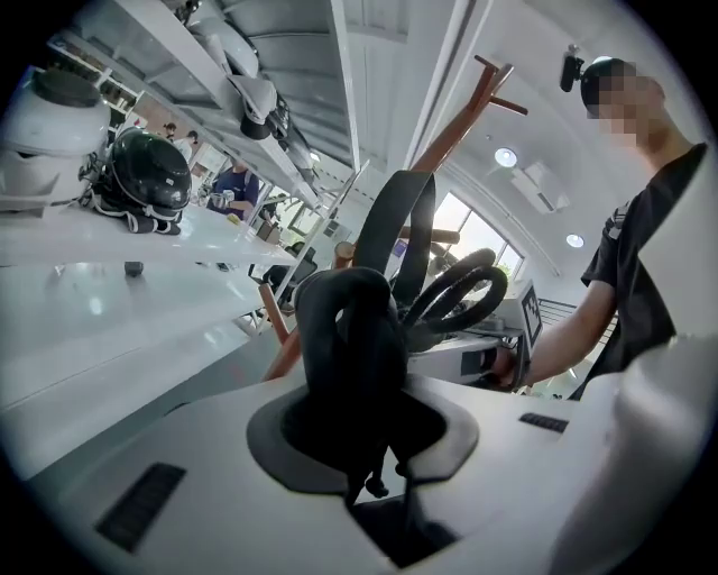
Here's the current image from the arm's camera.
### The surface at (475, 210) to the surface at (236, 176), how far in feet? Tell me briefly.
Straight line: 23.0ft.

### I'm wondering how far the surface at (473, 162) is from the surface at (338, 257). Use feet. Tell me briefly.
Best guess: 22.3ft.

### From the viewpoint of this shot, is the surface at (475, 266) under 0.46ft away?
Yes

